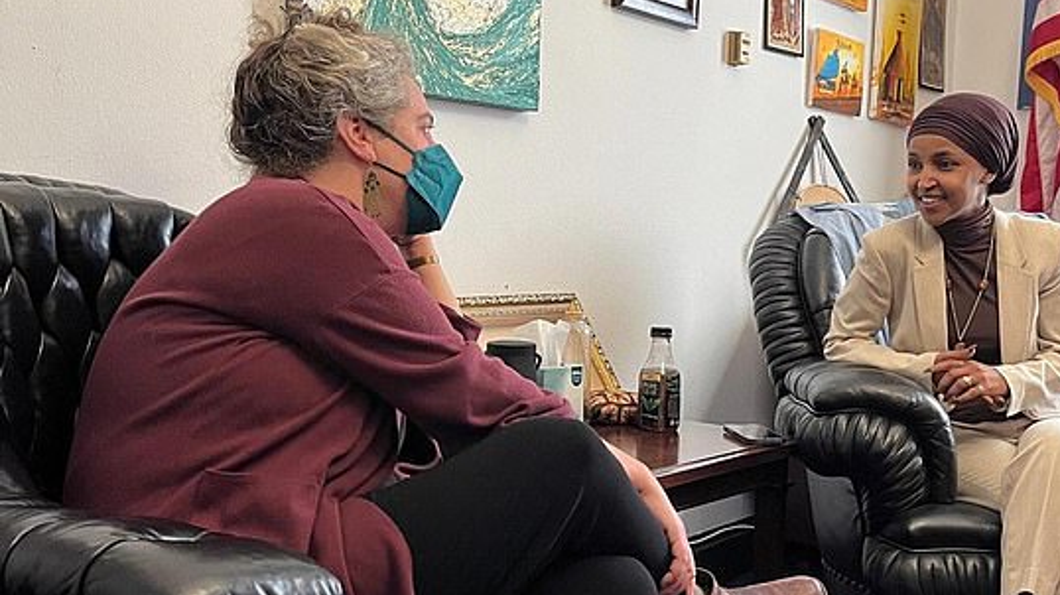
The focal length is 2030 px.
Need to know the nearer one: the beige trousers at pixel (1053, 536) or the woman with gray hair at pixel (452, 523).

The woman with gray hair

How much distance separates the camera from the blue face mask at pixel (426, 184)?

Around 248.8cm

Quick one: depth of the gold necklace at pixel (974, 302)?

Around 341.5cm

